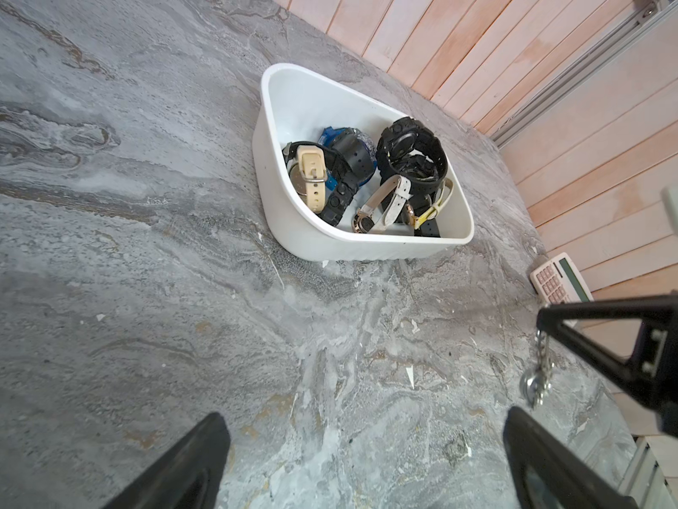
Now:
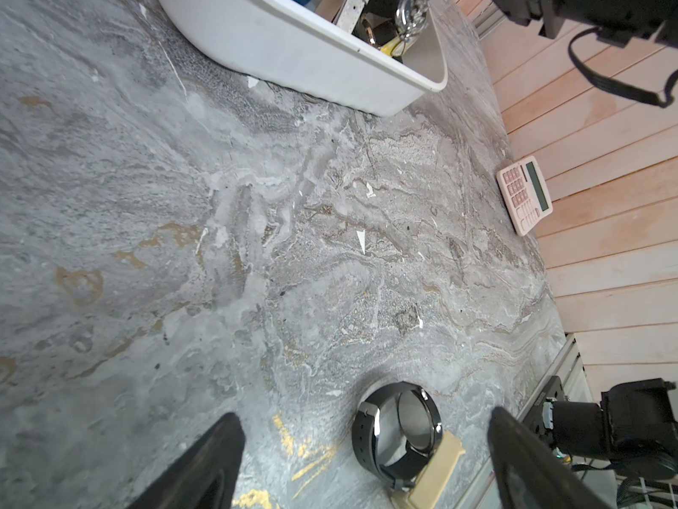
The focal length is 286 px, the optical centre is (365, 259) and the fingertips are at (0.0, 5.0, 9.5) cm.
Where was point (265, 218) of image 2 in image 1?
[336, 374]
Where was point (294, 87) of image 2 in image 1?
[355, 260]
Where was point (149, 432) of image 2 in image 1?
out of view
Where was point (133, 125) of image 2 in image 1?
[253, 323]
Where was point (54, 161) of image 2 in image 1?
[211, 365]
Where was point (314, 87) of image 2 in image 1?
[369, 257]
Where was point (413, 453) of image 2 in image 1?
out of view
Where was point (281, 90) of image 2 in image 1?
[344, 261]
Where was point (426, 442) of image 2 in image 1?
out of view
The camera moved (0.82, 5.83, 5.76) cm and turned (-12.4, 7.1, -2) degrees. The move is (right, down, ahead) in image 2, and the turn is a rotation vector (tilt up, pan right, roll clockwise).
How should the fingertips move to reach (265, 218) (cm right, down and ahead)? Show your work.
In image 1: (336, 374)
Lens distortion: small, but non-square pixels can throw off triangulation
Depth ≈ 18.0 cm
Right of the camera ≈ -6.3 cm
Down from the camera ≈ -2.4 cm
Offset = (right, down, depth) - fingertips = (-6.3, -2.4, 18.0) - (0.0, 5.0, 9.5) = (-6.3, -7.4, 8.5) cm
Is that point where the fingertips would close? no
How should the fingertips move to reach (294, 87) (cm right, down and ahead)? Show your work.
In image 1: (355, 260)
Lens distortion: small, but non-square pixels can throw off triangulation
Depth ≈ 21.0 cm
Right of the camera ≈ -5.2 cm
Down from the camera ≈ -11.8 cm
Offset = (right, down, depth) - fingertips = (-5.2, -11.8, 21.0) - (0.0, 5.0, 9.5) = (-5.2, -16.8, 11.5) cm
Is that point where the fingertips would close? no
